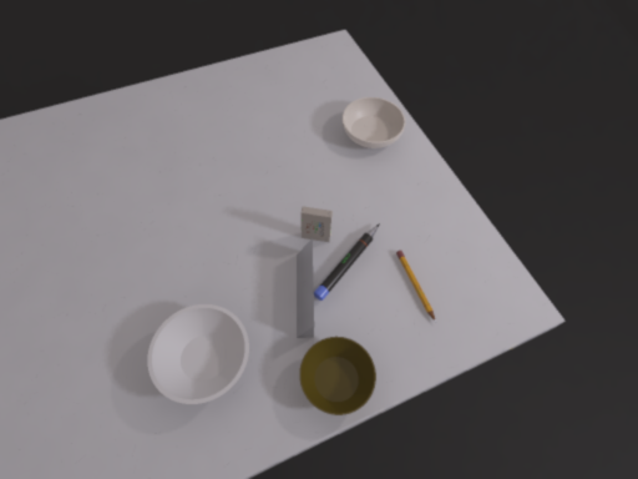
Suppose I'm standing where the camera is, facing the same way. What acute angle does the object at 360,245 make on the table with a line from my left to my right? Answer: 52 deg
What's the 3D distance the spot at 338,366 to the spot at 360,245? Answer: 6.4 inches
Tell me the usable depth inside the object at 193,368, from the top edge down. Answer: 1.1 inches
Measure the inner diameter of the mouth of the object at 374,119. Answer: 3.7 inches
